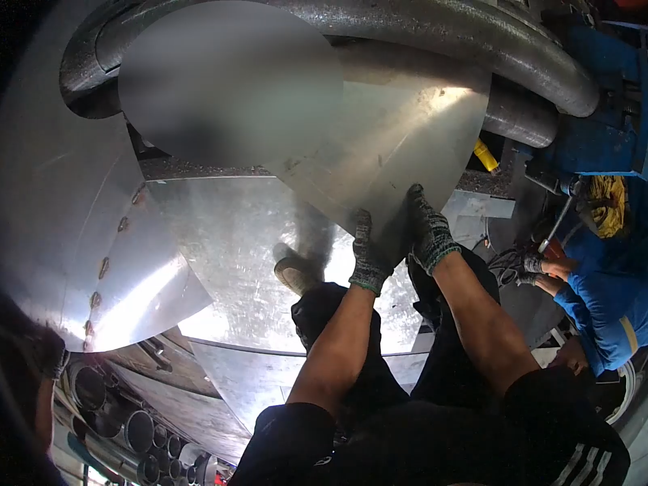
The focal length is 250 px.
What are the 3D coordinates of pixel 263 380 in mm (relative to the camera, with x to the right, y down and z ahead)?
(-403, 850, 1348)

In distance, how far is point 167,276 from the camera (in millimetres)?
685

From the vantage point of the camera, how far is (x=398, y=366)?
123.7 centimetres

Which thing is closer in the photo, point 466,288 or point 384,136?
point 466,288

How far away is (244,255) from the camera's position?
88.6cm

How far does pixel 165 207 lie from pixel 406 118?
0.81 meters

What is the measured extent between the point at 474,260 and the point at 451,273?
0.12 metres

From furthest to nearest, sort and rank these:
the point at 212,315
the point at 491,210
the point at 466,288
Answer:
the point at 212,315
the point at 491,210
the point at 466,288

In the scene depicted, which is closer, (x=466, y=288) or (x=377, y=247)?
(x=466, y=288)

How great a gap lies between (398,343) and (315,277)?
56.5 centimetres

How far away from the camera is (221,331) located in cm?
109.6

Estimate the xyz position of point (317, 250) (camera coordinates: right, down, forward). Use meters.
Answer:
(-0.022, 0.025, 0.875)

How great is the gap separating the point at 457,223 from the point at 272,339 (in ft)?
3.15

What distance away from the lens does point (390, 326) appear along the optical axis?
3.505 feet

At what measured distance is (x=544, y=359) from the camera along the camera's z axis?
95.9cm

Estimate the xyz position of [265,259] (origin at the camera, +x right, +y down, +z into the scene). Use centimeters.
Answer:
(-21.4, 5.9, 88.6)

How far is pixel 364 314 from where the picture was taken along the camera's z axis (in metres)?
0.44

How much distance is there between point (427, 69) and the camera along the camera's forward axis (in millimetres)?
346

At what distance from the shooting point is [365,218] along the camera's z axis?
0.44 m

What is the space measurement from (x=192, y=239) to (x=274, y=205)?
1.203ft

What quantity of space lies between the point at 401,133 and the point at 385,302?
77.1cm

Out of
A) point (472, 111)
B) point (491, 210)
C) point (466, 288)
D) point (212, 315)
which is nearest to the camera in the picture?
point (466, 288)

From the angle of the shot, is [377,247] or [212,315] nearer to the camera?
[377,247]
